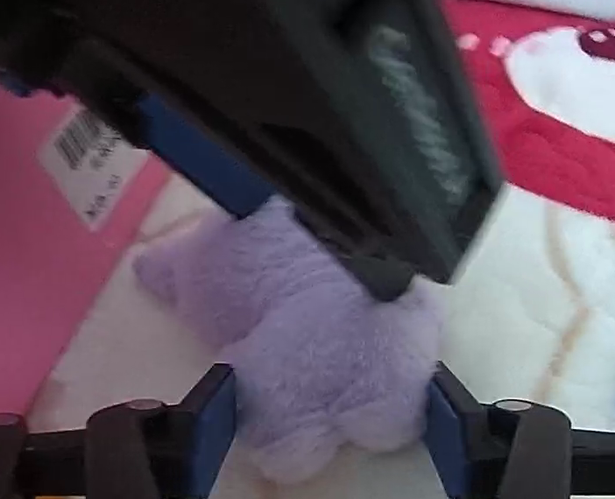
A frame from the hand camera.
real distance the spot at pixel [396, 53] to the spot at pixel [14, 397]: 0.175 metres
real distance the spot at pixel [157, 373] to the spot at pixel [516, 309]: 0.107 metres
real distance the spot at pixel [334, 273] to the spot at pixel [270, 69]: 0.100 metres
the spot at pixel [307, 456] depth: 0.142 metres
camera depth of the spot at pixel [270, 69]: 0.058 metres
